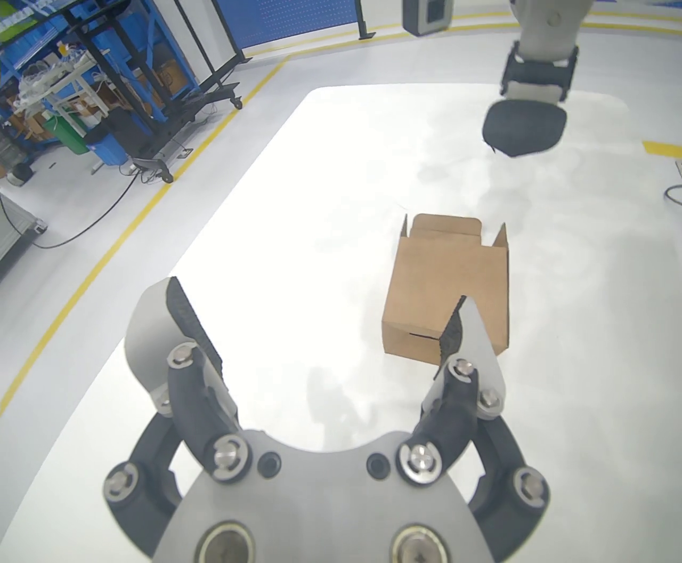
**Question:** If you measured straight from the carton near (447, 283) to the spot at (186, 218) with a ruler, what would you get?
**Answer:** 66.4 inches

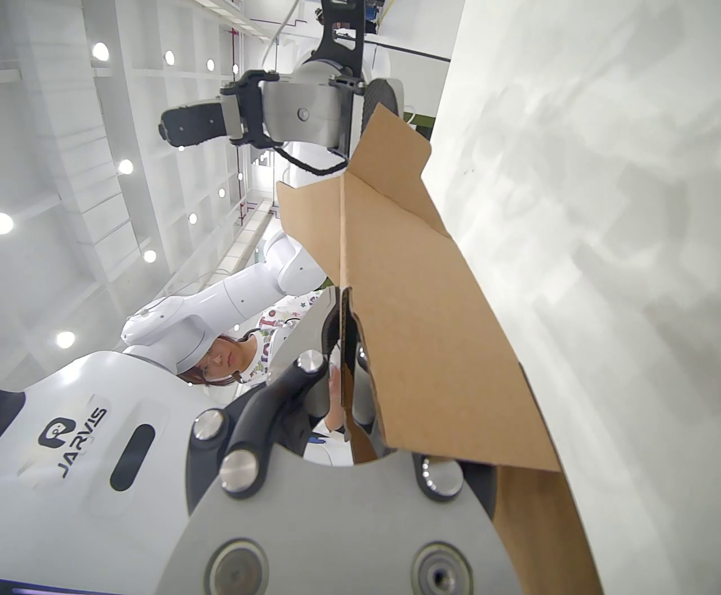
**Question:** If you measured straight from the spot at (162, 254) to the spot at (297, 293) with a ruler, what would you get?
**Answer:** 228.3 inches

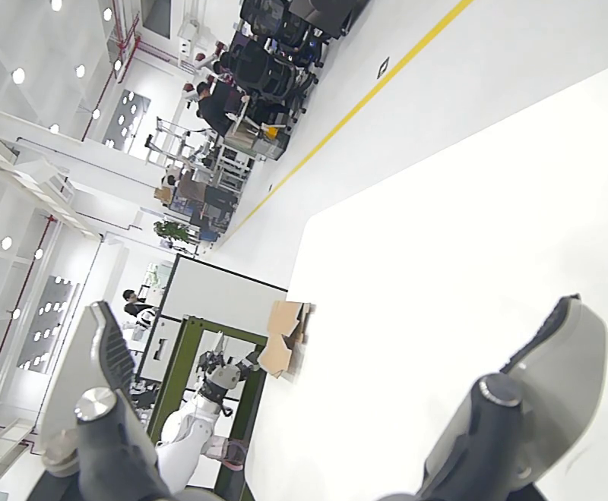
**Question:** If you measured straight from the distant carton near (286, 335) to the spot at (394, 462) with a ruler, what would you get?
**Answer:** 14.6 inches

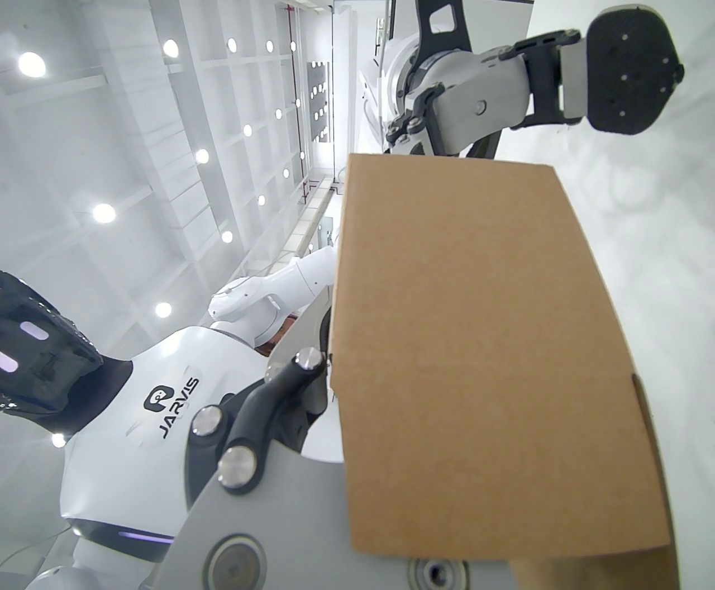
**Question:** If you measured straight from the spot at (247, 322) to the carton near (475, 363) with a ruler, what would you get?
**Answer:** 20.0 inches

